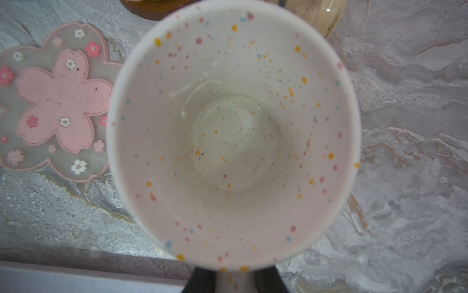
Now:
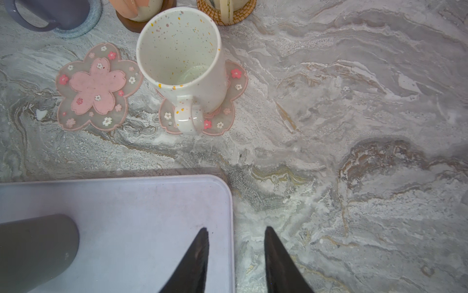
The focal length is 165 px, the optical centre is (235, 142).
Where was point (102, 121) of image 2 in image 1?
[69, 166]
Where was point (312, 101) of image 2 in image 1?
[395, 190]
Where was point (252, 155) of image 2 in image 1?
[300, 259]
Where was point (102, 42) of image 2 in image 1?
[78, 20]
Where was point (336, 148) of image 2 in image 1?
[416, 267]
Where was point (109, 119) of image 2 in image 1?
[82, 164]
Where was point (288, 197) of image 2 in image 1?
out of view
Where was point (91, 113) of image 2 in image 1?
[52, 148]
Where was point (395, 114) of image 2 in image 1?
out of view
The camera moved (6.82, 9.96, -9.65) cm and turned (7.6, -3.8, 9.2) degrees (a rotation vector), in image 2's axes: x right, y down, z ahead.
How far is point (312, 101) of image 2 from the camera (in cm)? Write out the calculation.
Same point in image 1: (395, 190)
Lens distortion: small
Corrected for the turn = (395, 190) rotated by (-7.6, 3.8, -9.2) degrees = (433, 188)
Shift in x = 433 - 312 = 121 px
Pixels from centre = 433 - 235 = 198 px
Depth = (focal length * move right - pixels from centre * move ahead) / shift = (165 * 6.82 - 198 * (-9.65)) / 121 = (1125.3 - (-1910.7)) / 121 = 3036 / 121 = 25.1 cm
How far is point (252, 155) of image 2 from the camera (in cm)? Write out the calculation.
Same point in image 1: (300, 259)
Lens distortion: small, but non-square pixels can throw off triangulation
Depth: about 24.1 cm
